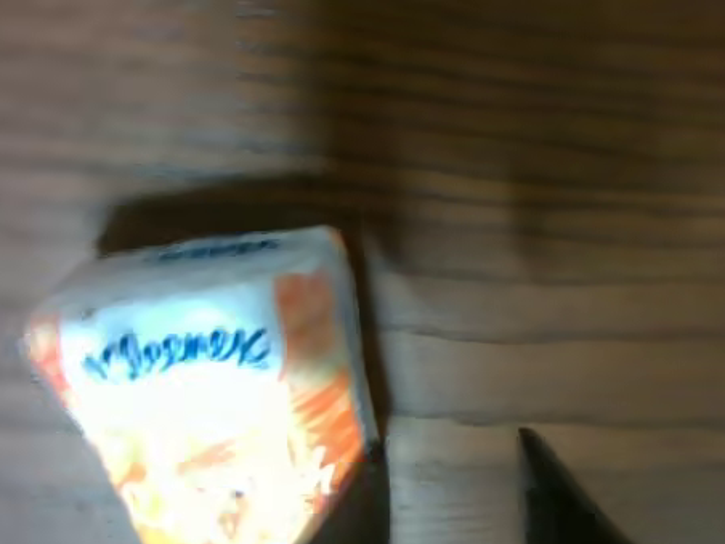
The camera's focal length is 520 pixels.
Query: how should the end effector move to reach the orange packet @ x=193, y=353, relative to itself
A: left 42 millimeters, down 23 millimeters and forward 6 millimeters
B: left 42 millimeters, up 23 millimeters and forward 6 millimeters
C: right 42 millimeters, down 23 millimeters and forward 6 millimeters
D: right 42 millimeters, up 23 millimeters and forward 6 millimeters
Result: B
